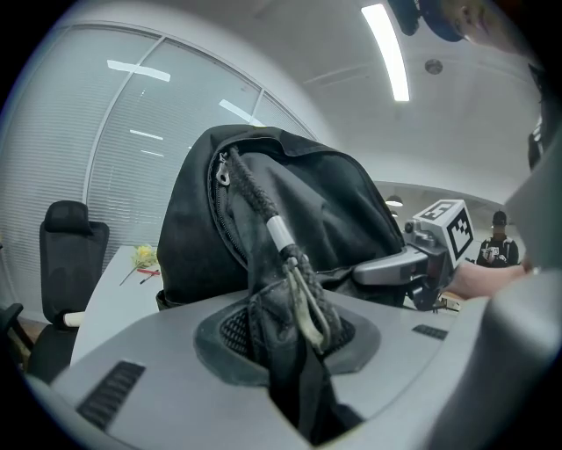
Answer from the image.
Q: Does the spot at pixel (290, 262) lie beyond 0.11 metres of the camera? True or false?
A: false
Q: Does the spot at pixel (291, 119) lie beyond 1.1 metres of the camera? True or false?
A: true
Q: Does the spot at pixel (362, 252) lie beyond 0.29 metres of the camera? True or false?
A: false
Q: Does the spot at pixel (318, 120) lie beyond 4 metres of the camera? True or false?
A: false
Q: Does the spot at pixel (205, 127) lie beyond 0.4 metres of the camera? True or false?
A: true
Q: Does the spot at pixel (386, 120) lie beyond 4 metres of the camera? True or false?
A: false
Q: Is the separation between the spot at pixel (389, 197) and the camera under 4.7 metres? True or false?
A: true
